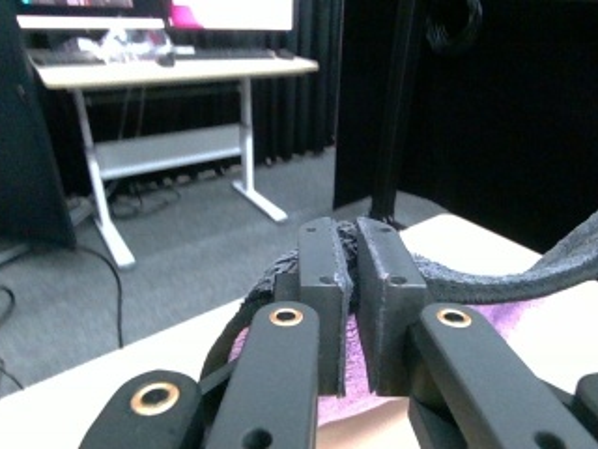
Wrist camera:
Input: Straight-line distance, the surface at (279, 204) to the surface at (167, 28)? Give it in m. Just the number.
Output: 1.01
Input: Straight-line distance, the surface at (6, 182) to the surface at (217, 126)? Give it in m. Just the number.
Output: 1.11
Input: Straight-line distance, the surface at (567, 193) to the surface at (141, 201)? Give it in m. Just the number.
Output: 2.01
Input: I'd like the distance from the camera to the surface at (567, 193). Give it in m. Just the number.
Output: 0.86
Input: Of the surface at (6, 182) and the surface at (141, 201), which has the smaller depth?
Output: surface at (6, 182)
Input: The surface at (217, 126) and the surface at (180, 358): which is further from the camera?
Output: surface at (217, 126)
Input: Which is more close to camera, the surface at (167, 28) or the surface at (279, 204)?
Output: surface at (167, 28)
